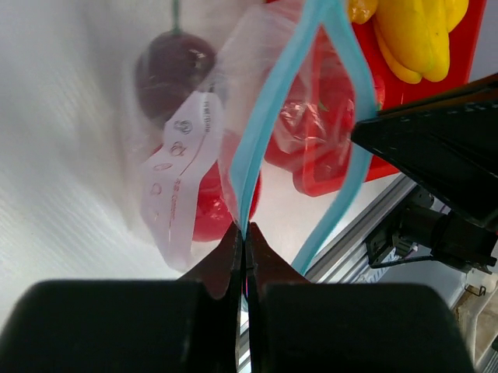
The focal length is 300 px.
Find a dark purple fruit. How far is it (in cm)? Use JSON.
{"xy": [177, 61], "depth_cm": 24.4}
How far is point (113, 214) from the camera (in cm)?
24.6
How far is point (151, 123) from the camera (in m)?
0.245
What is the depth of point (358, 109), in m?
0.173
